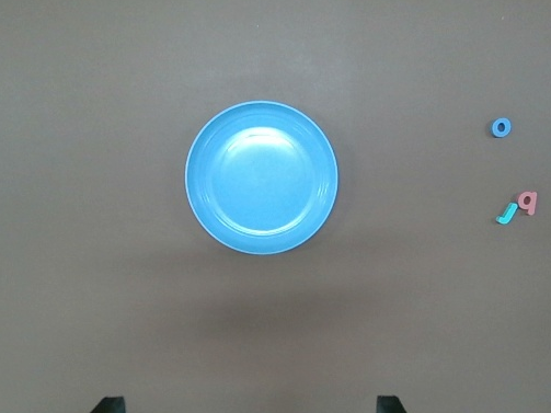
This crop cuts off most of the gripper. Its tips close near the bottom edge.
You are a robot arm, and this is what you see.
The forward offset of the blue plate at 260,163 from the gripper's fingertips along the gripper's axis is 41.1cm.
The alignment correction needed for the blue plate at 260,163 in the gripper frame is 1.6cm left and 13.4cm up.
